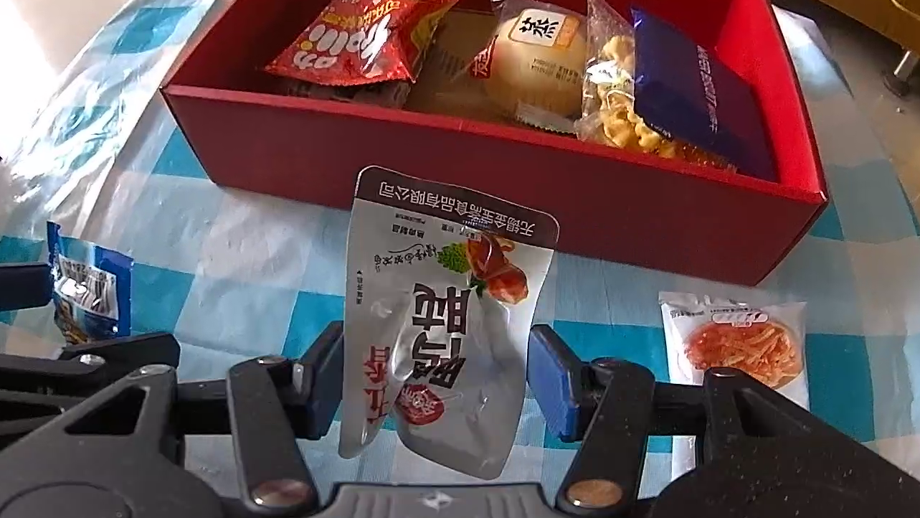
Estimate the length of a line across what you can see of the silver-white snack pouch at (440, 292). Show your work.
True span ≈ 7.2 cm
Edges: (409, 450), (462, 187)
Span in pixels = √((462 − 409)² + (450 − 187)²) = 268 px
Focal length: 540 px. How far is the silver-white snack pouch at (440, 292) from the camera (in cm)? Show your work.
Distance = focal length × true span / span in pixels = 540 × 7.2 / 268 = 14.5 cm
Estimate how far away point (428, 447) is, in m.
0.126
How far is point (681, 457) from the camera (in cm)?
17.2
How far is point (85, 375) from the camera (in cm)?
10.8
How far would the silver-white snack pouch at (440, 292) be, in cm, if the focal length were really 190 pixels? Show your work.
Distance = focal length × true span / span in pixels = 190 × 7.2 / 268 = 5.1 cm
